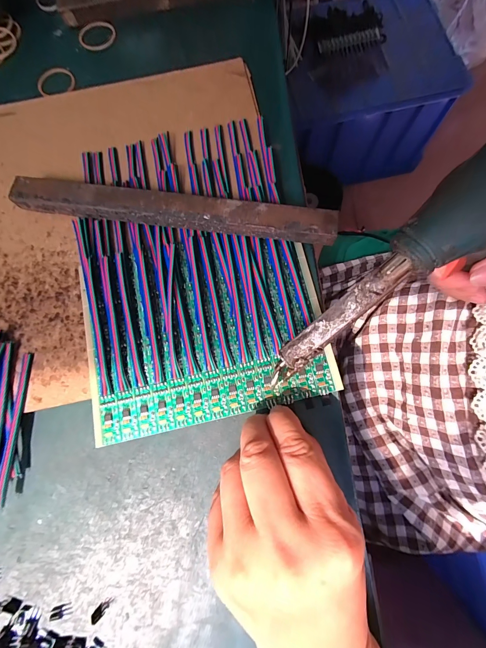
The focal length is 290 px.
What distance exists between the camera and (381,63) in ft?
2.52

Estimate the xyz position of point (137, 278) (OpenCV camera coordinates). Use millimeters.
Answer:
(-77, -34, 219)

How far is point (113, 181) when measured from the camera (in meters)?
0.23

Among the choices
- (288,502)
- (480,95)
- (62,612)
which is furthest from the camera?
(480,95)

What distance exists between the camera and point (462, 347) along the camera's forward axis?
9.69 inches

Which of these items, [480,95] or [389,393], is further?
[480,95]

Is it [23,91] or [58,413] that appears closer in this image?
[58,413]

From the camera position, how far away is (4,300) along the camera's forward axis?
222mm

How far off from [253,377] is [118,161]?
204 millimetres

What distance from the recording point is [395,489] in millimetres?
279

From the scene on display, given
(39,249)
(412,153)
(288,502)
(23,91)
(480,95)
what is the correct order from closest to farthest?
(288,502)
(39,249)
(23,91)
(412,153)
(480,95)

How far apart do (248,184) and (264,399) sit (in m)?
0.16

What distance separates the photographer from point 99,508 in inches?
7.69

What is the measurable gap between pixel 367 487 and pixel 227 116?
0.37m

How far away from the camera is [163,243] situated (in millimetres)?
216

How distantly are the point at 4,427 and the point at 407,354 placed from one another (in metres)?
0.33

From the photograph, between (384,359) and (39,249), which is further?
(384,359)

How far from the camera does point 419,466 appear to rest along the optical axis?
27.9 centimetres

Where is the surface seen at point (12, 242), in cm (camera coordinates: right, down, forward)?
(-17.6, -6.3, 23.1)

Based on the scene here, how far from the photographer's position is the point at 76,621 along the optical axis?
7.23 inches

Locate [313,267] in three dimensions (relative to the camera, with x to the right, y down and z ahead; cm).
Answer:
(5.3, -4.2, 21.4)

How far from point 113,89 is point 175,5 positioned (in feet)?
0.35

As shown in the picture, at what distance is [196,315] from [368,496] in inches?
10.20
